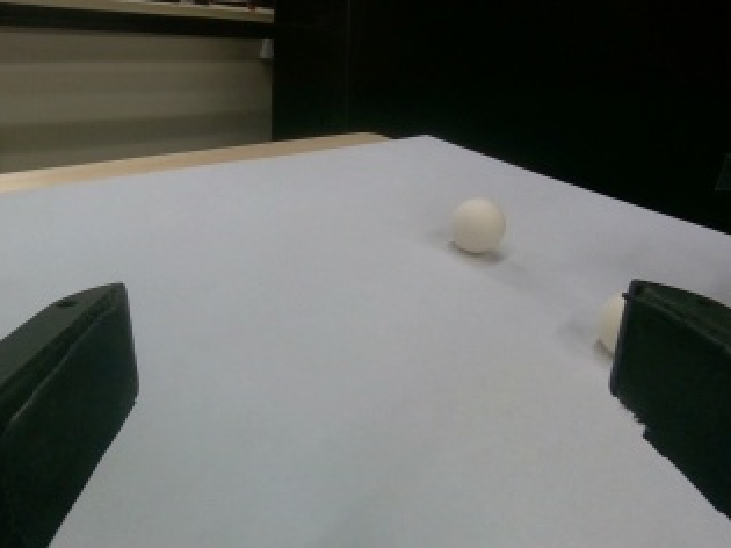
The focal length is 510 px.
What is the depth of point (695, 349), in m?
0.068
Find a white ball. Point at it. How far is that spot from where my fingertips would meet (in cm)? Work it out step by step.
Where the fingertips would meet: pixel (365, 303), depth ~ 11.4 cm
White ball: pixel (476, 219), depth ~ 35.2 cm
Forward = object depth - fingertip depth = 35.2 - 11.4 = 23.8 cm
Right of the fingertips ~ 9.8 cm
Down from the fingertips ~ -4.3 cm
Total distance = sqrt(forward**2 + right**2 + down**2) = sqrt(23.8**2 + 9.8**2 + (-4.3)**2) = 26.1 cm
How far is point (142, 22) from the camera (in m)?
1.398
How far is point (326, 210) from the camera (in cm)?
41.2
